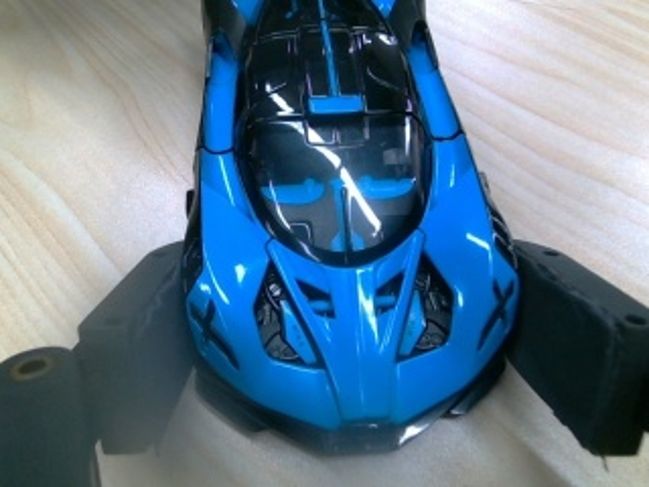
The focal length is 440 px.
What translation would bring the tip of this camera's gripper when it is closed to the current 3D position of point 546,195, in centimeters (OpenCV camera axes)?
(5.7, -2.0, 1.3)

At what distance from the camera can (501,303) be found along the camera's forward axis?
8.5cm

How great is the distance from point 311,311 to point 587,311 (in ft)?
0.150

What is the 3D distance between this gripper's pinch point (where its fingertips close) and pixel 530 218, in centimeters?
5.4

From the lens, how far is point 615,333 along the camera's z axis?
0.063 metres

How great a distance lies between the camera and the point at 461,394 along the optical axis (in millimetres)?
84

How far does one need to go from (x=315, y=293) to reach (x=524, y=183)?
0.252 feet

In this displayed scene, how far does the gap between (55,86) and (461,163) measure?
13.5 cm

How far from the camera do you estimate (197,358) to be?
0.076m

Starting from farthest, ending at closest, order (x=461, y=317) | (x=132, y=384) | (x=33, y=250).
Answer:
(x=33, y=250) > (x=461, y=317) > (x=132, y=384)

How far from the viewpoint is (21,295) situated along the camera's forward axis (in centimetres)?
10.7

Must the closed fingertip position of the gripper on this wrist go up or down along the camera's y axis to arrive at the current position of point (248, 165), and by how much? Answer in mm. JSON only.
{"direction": "up", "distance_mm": 24}

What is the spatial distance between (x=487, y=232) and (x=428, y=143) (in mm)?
25

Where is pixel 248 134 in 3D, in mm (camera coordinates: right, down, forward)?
(-17, -25, 99)

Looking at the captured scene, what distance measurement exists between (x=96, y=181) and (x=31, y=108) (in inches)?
1.65

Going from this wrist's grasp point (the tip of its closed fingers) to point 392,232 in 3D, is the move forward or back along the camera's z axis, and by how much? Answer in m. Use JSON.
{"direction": "back", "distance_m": 0.021}

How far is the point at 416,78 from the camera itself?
0.111 metres

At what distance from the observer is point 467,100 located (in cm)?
14.4

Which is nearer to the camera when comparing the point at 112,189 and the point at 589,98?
the point at 112,189

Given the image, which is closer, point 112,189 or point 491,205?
point 491,205

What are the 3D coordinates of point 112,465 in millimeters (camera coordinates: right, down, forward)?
(-39, 41, 80)

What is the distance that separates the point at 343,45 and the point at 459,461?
9.6 centimetres

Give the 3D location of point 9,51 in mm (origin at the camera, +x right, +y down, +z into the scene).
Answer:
(-114, -69, 154)

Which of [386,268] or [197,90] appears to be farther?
[197,90]

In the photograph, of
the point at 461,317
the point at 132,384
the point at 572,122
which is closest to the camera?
the point at 132,384

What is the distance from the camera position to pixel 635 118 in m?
0.141

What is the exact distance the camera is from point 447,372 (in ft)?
0.272
